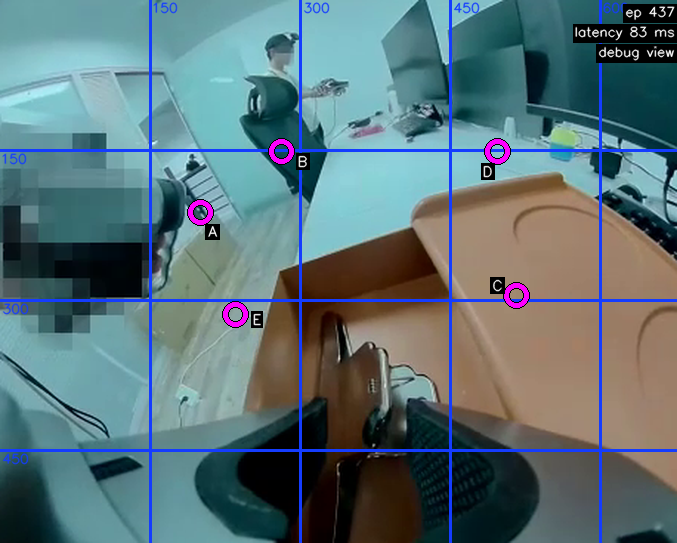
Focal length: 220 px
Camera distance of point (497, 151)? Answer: ~41.6 cm
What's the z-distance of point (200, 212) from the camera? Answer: ~321.6 cm
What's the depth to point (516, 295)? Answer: ~8.7 cm
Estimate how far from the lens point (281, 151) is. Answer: ~71.6 cm
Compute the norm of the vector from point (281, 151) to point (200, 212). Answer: ~321.4 cm
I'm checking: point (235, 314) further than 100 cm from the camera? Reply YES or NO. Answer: YES
